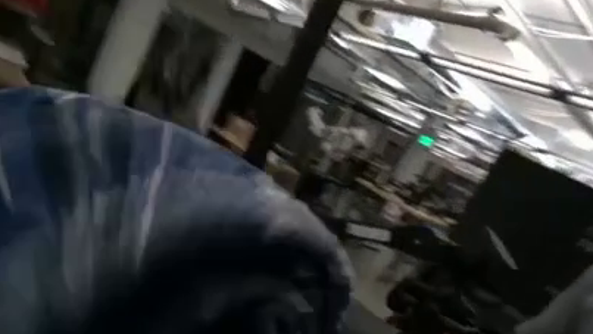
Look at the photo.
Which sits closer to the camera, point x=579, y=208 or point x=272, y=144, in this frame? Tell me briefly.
Point x=272, y=144 is closest.

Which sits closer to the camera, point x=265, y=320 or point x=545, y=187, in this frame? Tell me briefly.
Point x=265, y=320 is closest.

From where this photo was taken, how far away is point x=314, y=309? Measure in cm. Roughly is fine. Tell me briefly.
Approximately 8 cm.

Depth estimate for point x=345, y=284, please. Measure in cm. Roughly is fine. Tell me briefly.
About 8 cm from the camera.

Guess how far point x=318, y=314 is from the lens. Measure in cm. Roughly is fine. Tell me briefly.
Roughly 8 cm.

